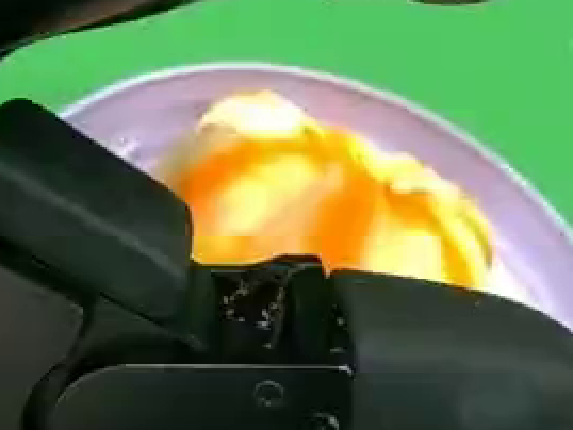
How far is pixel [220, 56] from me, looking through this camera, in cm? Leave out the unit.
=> 33.4
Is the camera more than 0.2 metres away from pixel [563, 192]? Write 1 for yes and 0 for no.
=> 1
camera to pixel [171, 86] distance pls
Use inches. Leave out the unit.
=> 10.7
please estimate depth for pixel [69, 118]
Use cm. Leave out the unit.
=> 25.0
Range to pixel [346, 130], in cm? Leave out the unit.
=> 29.5
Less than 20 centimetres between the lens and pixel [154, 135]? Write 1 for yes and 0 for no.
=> 0
